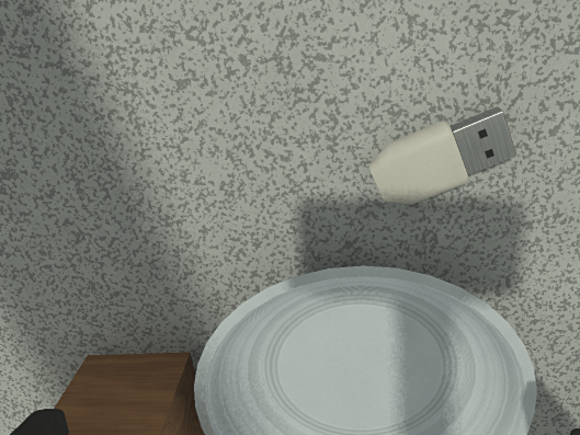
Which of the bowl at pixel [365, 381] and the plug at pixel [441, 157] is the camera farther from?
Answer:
The bowl
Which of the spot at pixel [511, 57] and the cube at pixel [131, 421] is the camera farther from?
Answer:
The cube at pixel [131, 421]
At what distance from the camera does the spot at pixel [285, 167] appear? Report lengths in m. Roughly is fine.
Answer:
0.13 meters
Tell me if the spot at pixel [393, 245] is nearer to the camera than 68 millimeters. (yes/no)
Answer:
No
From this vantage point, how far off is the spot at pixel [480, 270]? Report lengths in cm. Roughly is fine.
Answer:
14 centimeters
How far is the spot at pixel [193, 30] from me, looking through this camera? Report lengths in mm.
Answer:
119 millimeters
